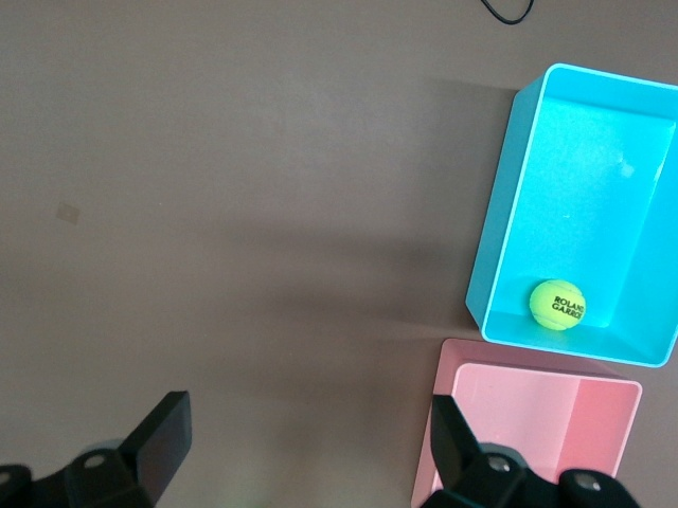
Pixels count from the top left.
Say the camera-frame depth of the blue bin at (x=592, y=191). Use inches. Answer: The blue bin at (x=592, y=191) appears at a camera distance of 22.0 inches.
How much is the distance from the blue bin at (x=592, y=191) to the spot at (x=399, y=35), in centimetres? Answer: Taking depth into account, the blue bin at (x=592, y=191) and the spot at (x=399, y=35) are 33.5 centimetres apart.
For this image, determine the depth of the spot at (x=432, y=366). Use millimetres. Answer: The spot at (x=432, y=366) sits 614 millimetres from the camera.
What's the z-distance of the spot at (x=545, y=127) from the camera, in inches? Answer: Looking through the camera, the spot at (x=545, y=127) is about 21.3 inches away.
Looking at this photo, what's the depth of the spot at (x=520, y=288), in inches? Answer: The spot at (x=520, y=288) appears at a camera distance of 23.2 inches.
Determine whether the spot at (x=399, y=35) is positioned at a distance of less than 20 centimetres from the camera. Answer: nope
